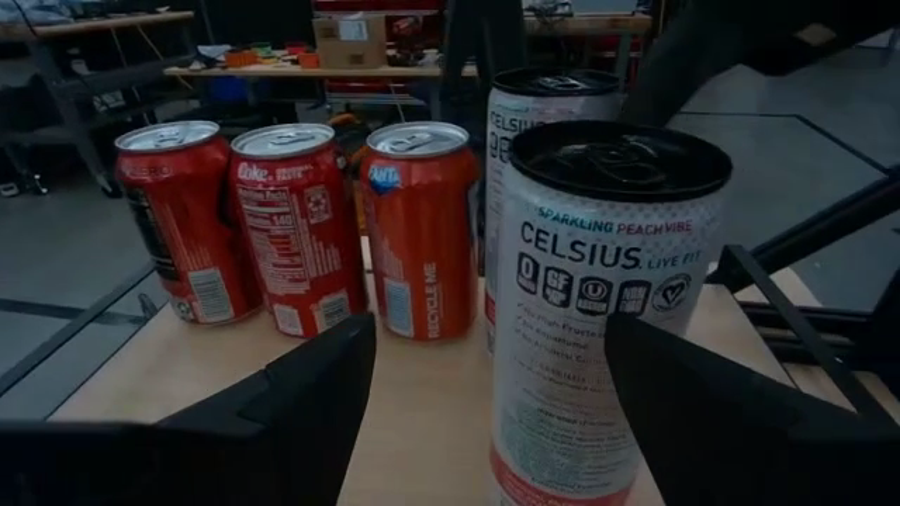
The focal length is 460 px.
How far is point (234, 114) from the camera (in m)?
2.640
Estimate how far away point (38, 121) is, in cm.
285.7
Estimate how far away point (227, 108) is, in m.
2.765
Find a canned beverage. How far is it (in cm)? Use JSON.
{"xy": [173, 153], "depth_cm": 24.4}
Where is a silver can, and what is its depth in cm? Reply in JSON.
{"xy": [539, 96], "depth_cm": 18.2}
